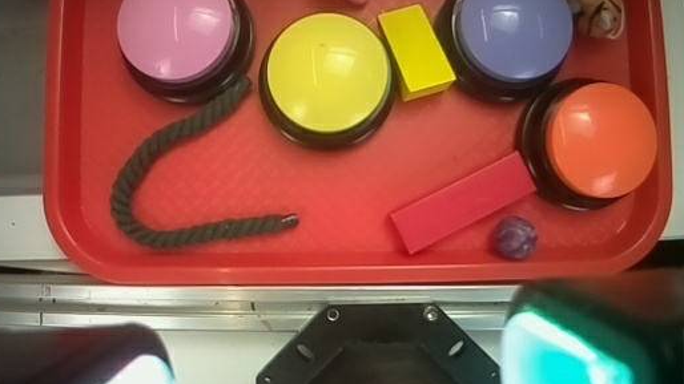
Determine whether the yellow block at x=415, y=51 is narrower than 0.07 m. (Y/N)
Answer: Y
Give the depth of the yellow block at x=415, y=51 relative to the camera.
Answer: 0.276 m
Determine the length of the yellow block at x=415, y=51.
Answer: 0.059 m
